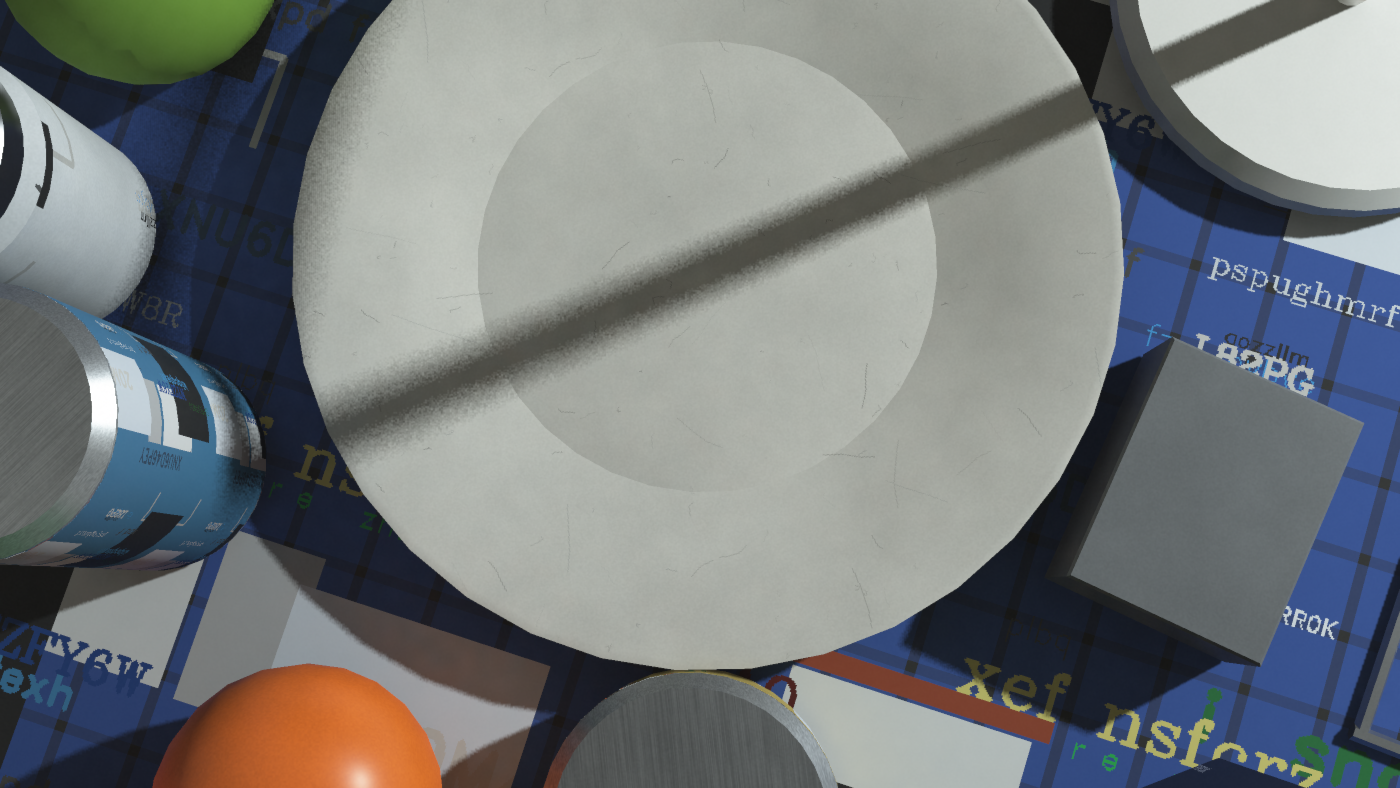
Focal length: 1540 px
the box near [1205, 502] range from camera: 43.3 cm
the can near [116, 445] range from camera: 36.0 cm
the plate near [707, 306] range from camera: 47.4 cm
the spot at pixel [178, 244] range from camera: 48.6 cm
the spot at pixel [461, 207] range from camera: 47.9 cm
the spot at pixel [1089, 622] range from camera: 46.3 cm
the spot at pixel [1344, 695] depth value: 45.8 cm
